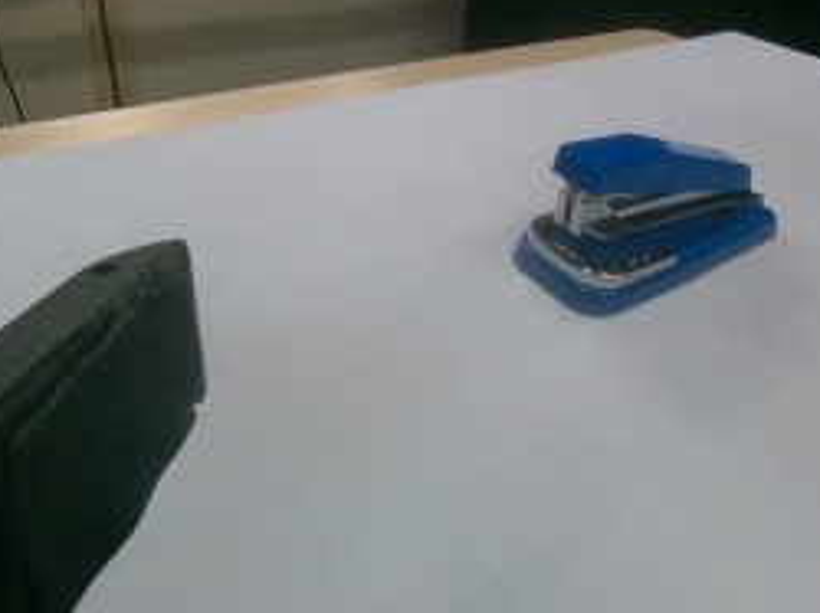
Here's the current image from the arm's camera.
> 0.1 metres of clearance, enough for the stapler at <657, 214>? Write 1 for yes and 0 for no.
1
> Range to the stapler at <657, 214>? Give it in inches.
12.2
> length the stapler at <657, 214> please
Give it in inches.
4.3
